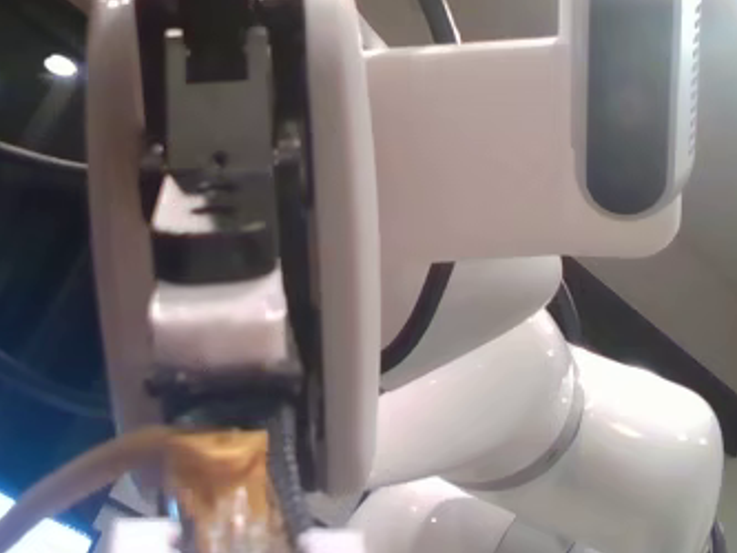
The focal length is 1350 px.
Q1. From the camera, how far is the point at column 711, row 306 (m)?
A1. 3.806 metres

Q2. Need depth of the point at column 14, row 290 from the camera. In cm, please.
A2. 323.6 centimetres

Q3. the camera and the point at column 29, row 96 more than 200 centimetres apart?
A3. yes

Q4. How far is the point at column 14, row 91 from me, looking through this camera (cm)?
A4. 293.4 centimetres

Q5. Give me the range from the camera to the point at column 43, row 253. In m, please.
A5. 3.262 metres

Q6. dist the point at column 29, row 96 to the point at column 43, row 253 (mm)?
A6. 459 millimetres

